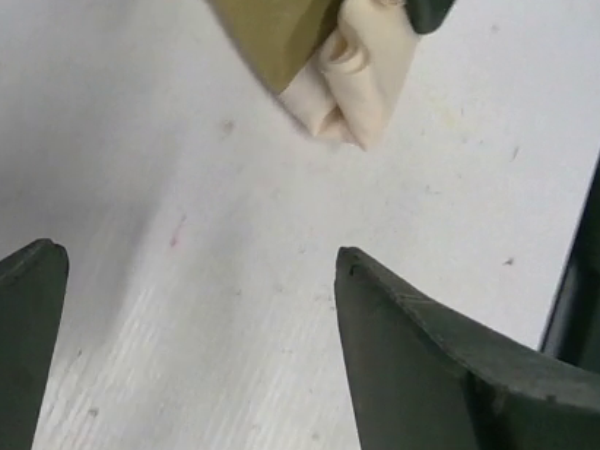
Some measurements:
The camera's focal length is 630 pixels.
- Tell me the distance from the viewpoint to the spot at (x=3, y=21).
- The camera is 17.7 centimetres from the spot at (x=3, y=21).
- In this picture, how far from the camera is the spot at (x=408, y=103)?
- Maybe 26.8 centimetres.
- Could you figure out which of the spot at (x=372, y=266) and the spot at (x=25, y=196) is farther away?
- The spot at (x=25, y=196) is the more distant one.
